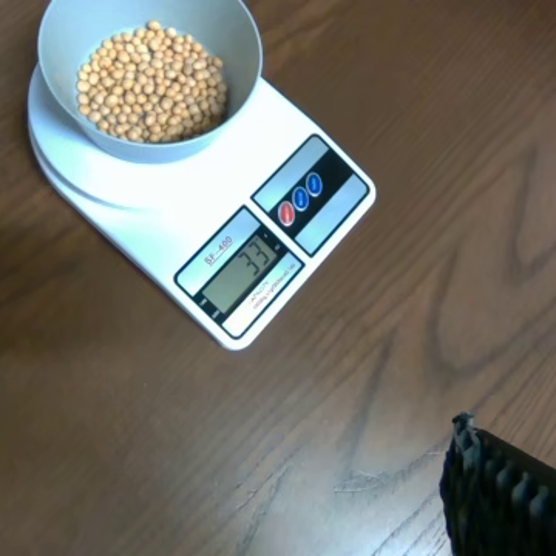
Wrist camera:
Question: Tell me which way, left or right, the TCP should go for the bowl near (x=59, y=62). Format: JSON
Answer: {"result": "left"}

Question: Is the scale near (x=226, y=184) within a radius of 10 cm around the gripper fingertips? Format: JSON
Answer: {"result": false}

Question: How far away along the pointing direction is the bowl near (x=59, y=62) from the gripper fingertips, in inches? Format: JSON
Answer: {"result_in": 9.1}

